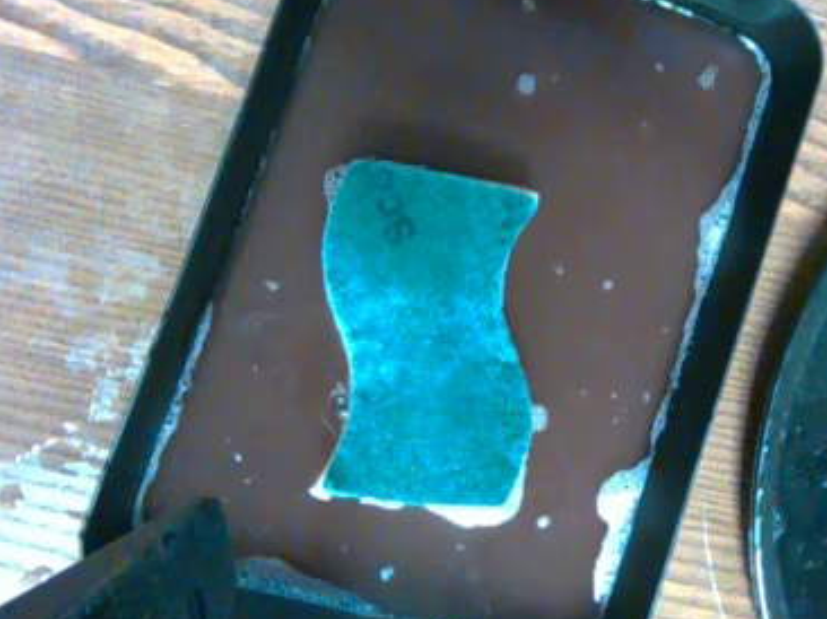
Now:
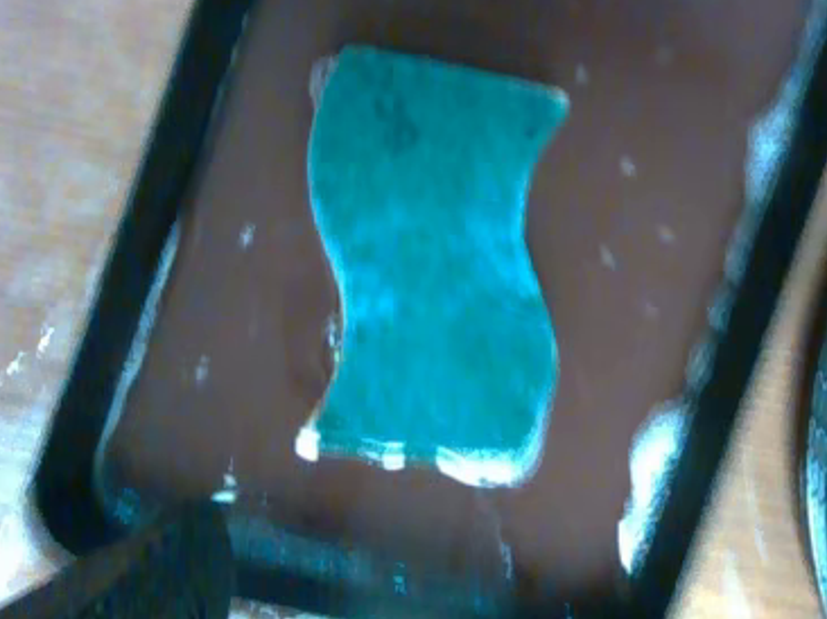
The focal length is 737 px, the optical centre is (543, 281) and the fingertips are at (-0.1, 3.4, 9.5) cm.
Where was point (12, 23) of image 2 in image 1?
[80, 140]
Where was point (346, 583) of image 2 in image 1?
out of view
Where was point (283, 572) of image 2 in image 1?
[294, 606]
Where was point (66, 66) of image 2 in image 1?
[123, 173]
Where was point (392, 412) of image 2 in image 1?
[391, 461]
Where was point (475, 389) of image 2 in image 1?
[463, 442]
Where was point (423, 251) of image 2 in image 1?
[418, 325]
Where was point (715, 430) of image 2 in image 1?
[677, 478]
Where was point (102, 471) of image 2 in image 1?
[141, 515]
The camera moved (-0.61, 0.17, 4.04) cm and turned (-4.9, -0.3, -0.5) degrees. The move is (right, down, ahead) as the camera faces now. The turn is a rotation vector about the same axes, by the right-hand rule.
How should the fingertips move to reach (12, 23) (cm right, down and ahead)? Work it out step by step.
In image 1: (80, 140)
Lens distortion: small
Corrected for the turn = (80, 140) rotated by (4.9, 0.3, 0.5) degrees = (77, 70)
Disparity in x = 77 - 12 = 65 px
Pixels from centre = 77 - 543 = -466 px
Depth = (focal length * move right - pixels from centre * move ahead) / disparity = (737 * (-0.61) - (-466) * 4.04) / 65 = (-449.57 - (-1882.64)) / 65 = 1433.07 / 65 = 22.0 cm
Right of the camera ≈ -16.1 cm
Down from the camera ≈ -7.8 cm
From the fingertips = (right, down, depth) - fingertips = (-16.1, -7.8, 22.0) - (-0.1, 3.4, 9.5) = (-16.0, -11.2, 12.5) cm
Between the fingers? no
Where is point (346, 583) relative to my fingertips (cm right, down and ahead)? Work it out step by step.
In image 1: out of view, so can't triangulate
Depth ≈ 23.4 cm
Right of the camera = (x - centre x) * depth / focal length = (346 - 543) * 23.4 / 737 = -6.3 cm
Down from the camera = (y - centre y) * depth / focal length = (583 - 281) * 23.4 / 737 = 9.6 cm
From the fingertips = (right, down, depth) - fingertips = (-6.3, 9.6, 23.4) - (-0.1, 3.4, 9.5) = (-6.2, 6.2, 13.9) cm
Between the fingers? no
